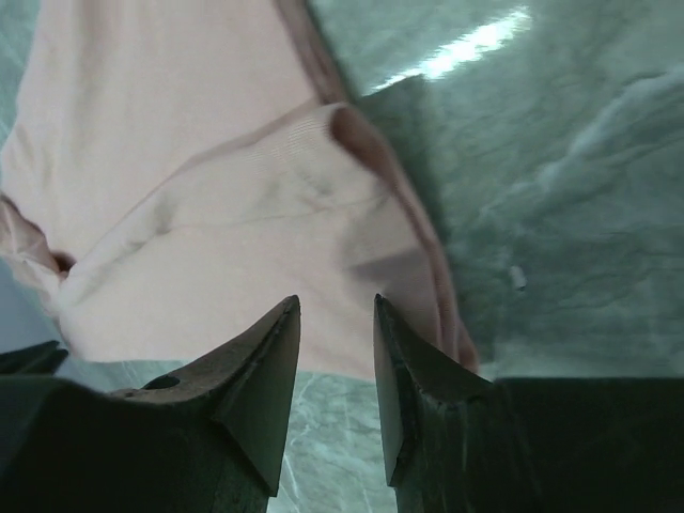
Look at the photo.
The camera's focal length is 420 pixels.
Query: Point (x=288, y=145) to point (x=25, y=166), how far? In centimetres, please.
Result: 31.6
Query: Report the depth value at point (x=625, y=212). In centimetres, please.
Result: 9.5
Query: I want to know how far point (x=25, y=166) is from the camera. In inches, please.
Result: 13.2
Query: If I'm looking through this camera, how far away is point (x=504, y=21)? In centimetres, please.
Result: 9.2
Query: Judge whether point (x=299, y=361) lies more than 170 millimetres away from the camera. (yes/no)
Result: Yes.
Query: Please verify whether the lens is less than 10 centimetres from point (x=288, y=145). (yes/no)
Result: No.
